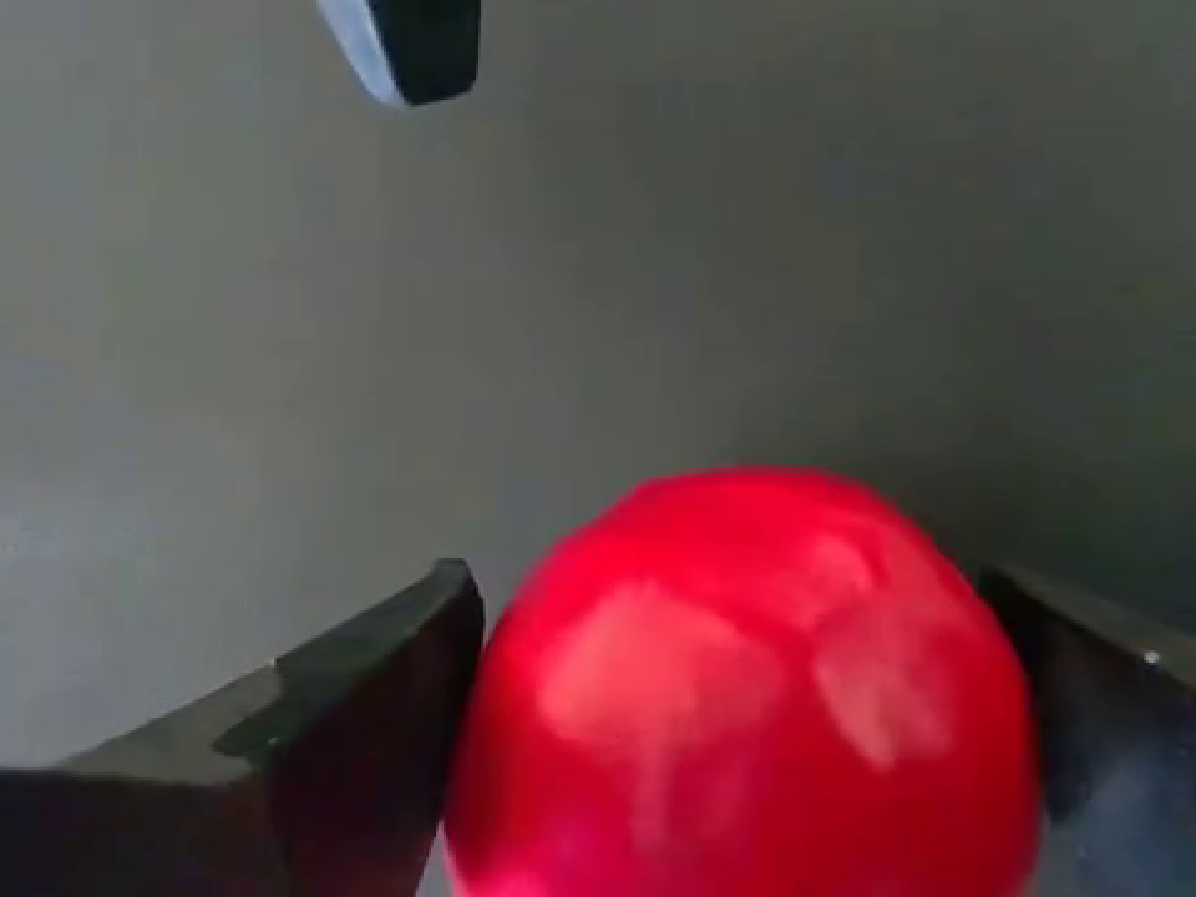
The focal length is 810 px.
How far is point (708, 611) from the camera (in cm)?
7.6
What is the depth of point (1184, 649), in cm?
7.8
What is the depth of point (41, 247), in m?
0.150
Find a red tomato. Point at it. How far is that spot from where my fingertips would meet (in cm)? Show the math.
Where the fingertips would meet: at (737, 598), depth ~ 11.0 cm
Red tomato: at (746, 736), depth ~ 7.3 cm
Forward = object depth - fingertip depth = 7.3 - 11.0 = -3.7 cm
Right of the fingertips ~ -0.3 cm
Down from the fingertips ~ 0.6 cm
Total distance = sqrt(forward**2 + right**2 + down**2) = sqrt((-3.7)**2 + (-0.3)**2 + 0.6**2) = 3.8 cm
